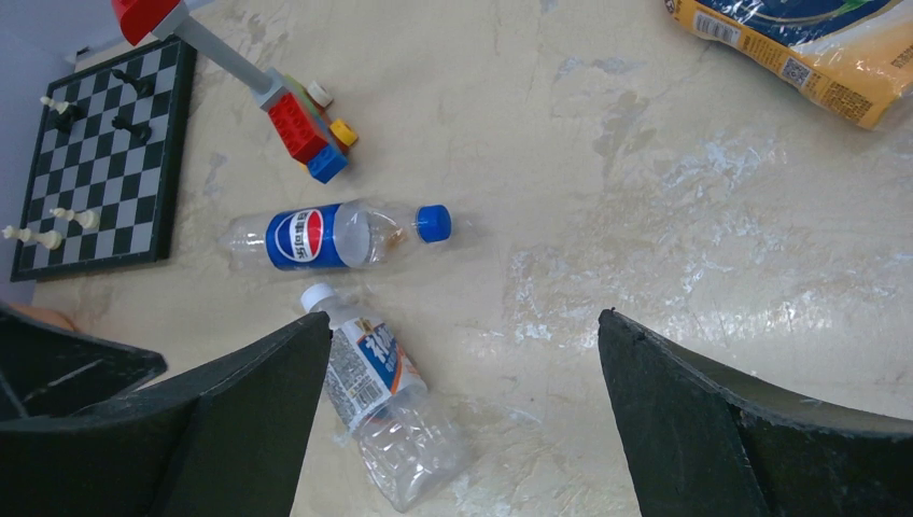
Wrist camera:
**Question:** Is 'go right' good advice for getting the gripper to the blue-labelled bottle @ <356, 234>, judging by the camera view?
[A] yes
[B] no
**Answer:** [B]

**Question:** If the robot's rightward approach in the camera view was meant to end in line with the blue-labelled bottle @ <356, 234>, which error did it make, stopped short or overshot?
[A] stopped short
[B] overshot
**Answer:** [B]

